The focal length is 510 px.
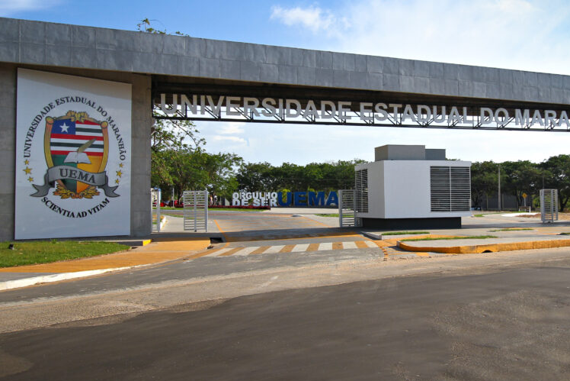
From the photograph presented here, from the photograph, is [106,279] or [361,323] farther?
[106,279]

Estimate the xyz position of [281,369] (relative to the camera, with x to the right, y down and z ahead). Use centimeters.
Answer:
(-3, 176, 508)

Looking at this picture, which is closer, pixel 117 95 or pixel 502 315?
pixel 502 315

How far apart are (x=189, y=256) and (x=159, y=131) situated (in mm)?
20115

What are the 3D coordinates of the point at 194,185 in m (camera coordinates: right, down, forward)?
(-13.32, -0.71, 75.41)

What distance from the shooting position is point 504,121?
28.7 metres

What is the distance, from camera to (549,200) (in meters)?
38.1

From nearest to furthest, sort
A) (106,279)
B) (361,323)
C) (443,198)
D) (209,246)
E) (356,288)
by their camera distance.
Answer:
(361,323), (356,288), (106,279), (209,246), (443,198)

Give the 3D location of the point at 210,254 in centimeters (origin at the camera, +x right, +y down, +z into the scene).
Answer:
(-260, 223, 1795)

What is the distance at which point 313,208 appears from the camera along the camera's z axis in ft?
244

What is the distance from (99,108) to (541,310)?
19432 mm

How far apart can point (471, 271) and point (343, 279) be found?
3144 mm

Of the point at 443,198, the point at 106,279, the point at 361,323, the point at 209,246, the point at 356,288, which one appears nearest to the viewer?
the point at 361,323

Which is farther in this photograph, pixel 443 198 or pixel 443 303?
pixel 443 198

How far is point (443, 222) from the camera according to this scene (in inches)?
1116

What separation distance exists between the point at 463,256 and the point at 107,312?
11112mm

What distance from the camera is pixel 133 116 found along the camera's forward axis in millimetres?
22780

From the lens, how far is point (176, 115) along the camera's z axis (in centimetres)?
2433

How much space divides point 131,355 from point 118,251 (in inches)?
515

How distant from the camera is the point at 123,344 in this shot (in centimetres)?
612

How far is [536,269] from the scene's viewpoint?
11639 millimetres

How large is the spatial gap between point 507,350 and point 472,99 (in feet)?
81.5

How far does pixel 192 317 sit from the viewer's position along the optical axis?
24.5 ft
